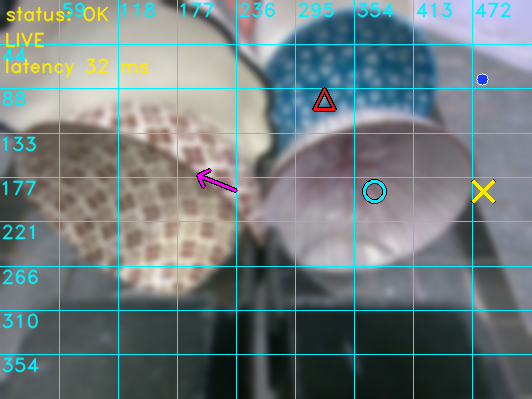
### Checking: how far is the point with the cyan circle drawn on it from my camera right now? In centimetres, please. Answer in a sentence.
The camera is separated from the point with the cyan circle drawn on it by 21.8 centimeters.

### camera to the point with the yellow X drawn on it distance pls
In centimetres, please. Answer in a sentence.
The point with the yellow X drawn on it appears at a camera distance of 29.9 centimeters.

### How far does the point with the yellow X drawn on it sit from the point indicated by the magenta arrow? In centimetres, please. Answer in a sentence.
A string stretched from the point indicated by the magenta arrow to the point with the yellow X drawn on it would measure 29.5 centimeters.

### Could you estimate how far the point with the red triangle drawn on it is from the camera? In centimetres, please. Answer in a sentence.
The photo places the point with the red triangle drawn on it at a depth of 25.5 centimeters.

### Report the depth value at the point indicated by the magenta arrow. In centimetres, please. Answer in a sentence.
Relative to the camera, the point indicated by the magenta arrow sits at a depth of 10.8 centimeters.

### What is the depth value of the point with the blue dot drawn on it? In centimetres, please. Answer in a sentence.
Relative to the camera, the point with the blue dot drawn on it sits at a depth of 38.7 centimeters.

